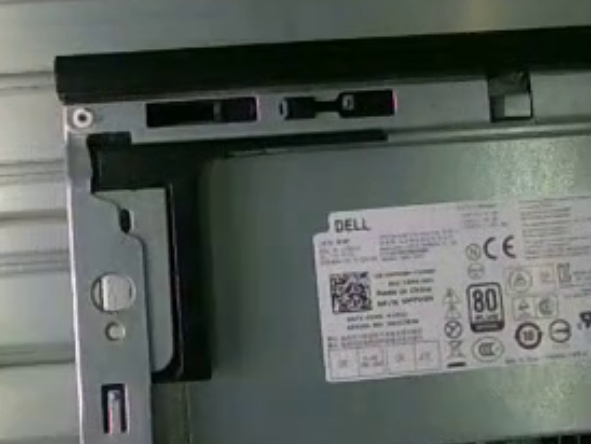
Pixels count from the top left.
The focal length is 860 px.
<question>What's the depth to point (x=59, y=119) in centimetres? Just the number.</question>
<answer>36.1</answer>
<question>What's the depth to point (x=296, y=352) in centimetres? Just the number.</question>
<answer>21.7</answer>
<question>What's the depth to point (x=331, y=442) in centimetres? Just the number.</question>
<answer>21.8</answer>
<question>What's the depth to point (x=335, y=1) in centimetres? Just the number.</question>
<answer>38.4</answer>
